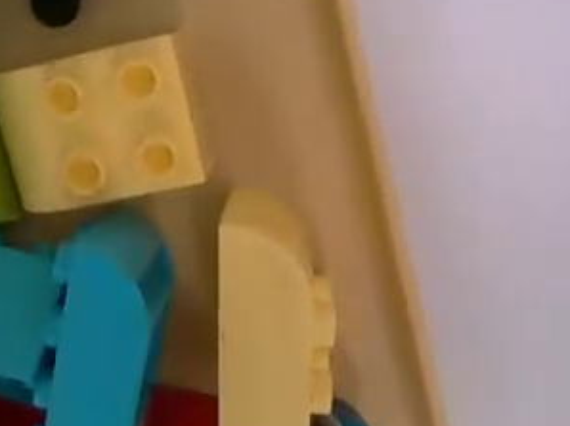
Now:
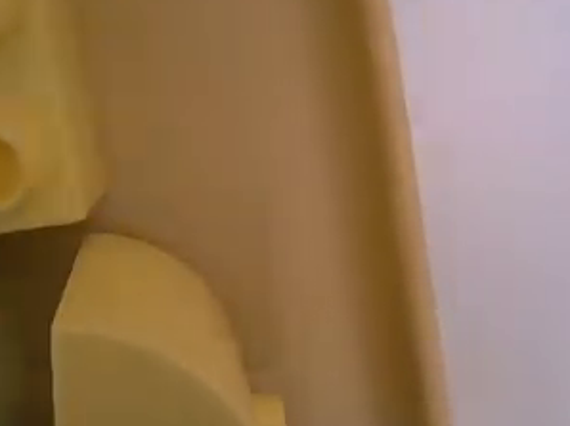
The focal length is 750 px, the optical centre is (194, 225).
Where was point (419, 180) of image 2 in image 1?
[396, 153]
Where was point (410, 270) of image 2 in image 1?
[393, 206]
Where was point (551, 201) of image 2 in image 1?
[478, 161]
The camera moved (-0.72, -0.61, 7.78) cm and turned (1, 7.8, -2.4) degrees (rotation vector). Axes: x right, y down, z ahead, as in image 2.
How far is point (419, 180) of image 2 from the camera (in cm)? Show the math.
Match in image 1: (396, 153)
Lens distortion: small
Corrected for the turn = (396, 153) rotated by (-1, -7.8, 2.4) degrees = (292, 174)
Parallax in x = 292 − 419 = -127 px
Pixels from centre = 292 − 194 = 98 px
Depth = (focal length × move right − pixels from centre × move ahead) / parallax = (750 × (-0.72) − 98 × 7.78) / (-127) = (-540 − 762.44) / (-127) = -1302.44 / (-127) = 10.3 cm
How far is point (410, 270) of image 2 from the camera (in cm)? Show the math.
Match in image 1: (393, 206)
Lens distortion: small
Corrected for the turn = (393, 206) rotated by (-1, -7.8, 2.4) degrees = (287, 225)
Parallax in x = 287 − 410 = -123 px
Pixels from centre = 287 − 194 = 93 px
Depth = (focal length × move right − pixels from centre × move ahead) / parallax = (750 × (-0.72) − 93 × 7.78) / (-123) = (-540 − 723.54) / (-123) = -1263.54 / (-123) = 10.3 cm
